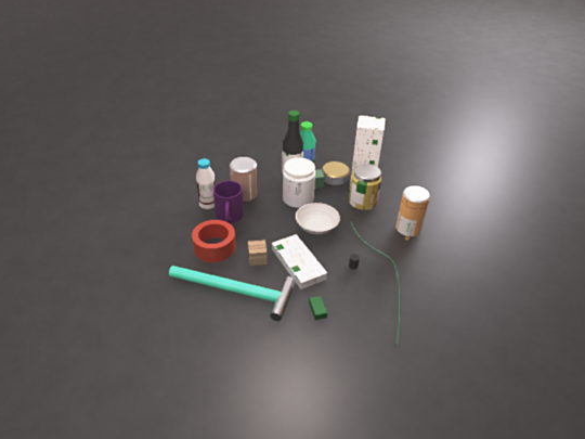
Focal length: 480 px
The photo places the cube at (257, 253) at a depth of 1147 mm.
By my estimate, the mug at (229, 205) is 1250 mm from the camera.
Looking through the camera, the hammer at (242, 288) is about 1085 mm away.
